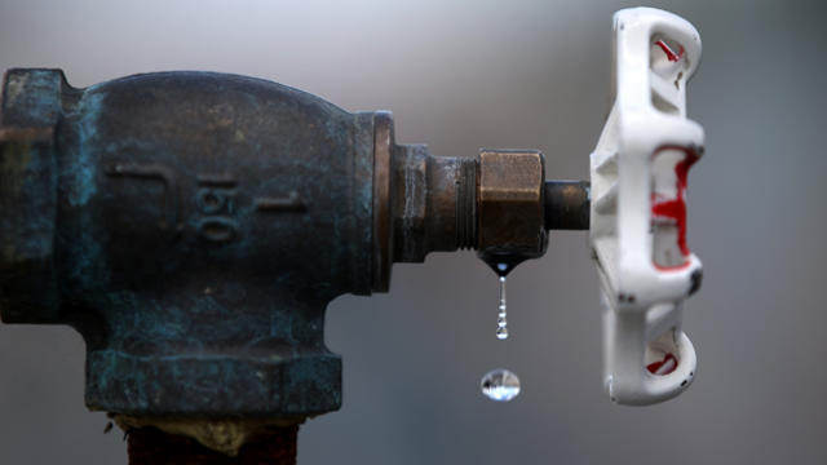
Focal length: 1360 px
<question>Estimate how far from the lens the white valve handle is. Measure in centimetres.</question>
<answer>From the lens, the white valve handle is about 23.8 cm away.</answer>
<question>Work out how long the falling water drop at 502,313 is. Measure in centimetres.</question>
<answer>Measured along its longest side, the falling water drop at 502,313 is about 1.3 cm.</answer>
<question>How far is the falling water drop at 502,313 from me, looking through this camera? Measure in centimetres.</question>
<answer>Along the camera's viewing axis, the falling water drop at 502,313 is 28.5 cm out.</answer>
